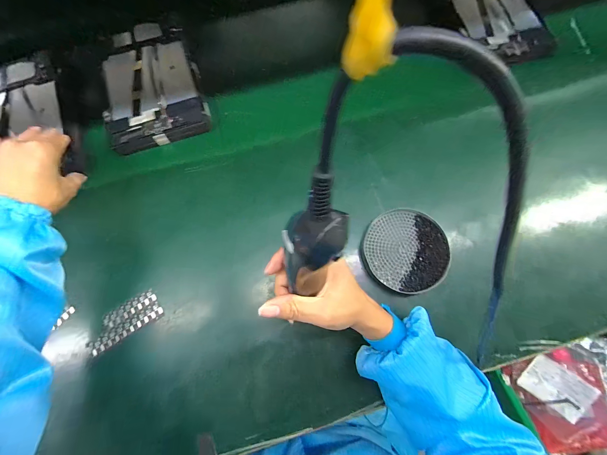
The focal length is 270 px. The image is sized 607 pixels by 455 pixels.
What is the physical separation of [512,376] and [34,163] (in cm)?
85.3

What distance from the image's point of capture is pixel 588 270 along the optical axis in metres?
0.392

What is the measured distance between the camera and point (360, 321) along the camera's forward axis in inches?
10.36

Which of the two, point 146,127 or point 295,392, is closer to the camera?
point 295,392

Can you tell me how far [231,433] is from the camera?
1.052ft

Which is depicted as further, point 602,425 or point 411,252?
point 602,425

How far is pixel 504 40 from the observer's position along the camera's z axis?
0.436m

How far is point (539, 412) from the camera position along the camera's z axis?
543 mm

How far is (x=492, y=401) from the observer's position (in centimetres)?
27.4

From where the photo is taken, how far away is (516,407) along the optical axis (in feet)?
1.425

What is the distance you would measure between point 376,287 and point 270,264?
19.5cm

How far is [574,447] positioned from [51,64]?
115.0cm

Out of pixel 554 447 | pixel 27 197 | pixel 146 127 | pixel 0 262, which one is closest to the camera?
pixel 0 262

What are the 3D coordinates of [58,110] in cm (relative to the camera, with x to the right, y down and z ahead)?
(-37.9, -18.1, 41.8)

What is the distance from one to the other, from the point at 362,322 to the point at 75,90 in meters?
0.569

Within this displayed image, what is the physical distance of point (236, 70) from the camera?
580 mm

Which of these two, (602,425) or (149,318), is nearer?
(149,318)

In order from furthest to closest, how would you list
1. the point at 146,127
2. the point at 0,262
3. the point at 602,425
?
the point at 602,425 → the point at 146,127 → the point at 0,262

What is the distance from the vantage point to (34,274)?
0.872 ft

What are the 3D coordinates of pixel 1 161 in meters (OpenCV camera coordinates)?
(-0.316, -0.069, 0.282)

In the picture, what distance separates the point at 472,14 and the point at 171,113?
524 millimetres

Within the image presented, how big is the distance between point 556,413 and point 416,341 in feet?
1.807

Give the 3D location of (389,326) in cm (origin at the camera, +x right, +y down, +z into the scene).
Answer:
(8.9, 10.2, 27.4)
